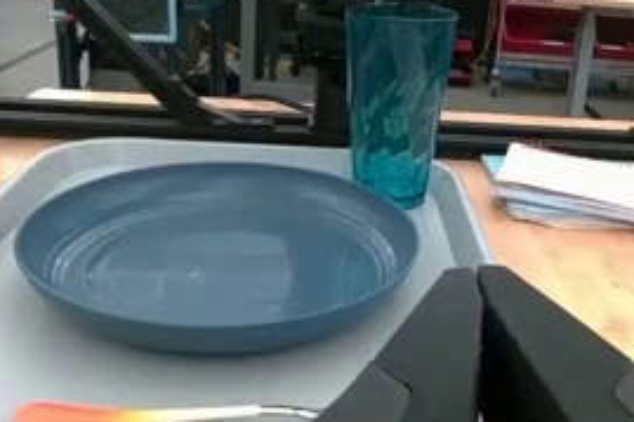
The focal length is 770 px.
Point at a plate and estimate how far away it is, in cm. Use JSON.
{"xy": [201, 258], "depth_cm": 50.2}
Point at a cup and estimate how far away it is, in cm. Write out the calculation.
Location: (401, 34)
Edges: (349, 104), (439, 104)
Span in pixels = 439 − 349 = 90 px
Real span ≈ 6.9 cm
Depth = focal length × real span / span in pixels = 770 × 6.9 / 90 = 59.0 cm
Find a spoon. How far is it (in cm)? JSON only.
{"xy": [45, 418], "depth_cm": 34.8}
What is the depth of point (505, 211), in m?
0.636
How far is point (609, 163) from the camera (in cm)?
71.3
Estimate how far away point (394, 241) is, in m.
0.502
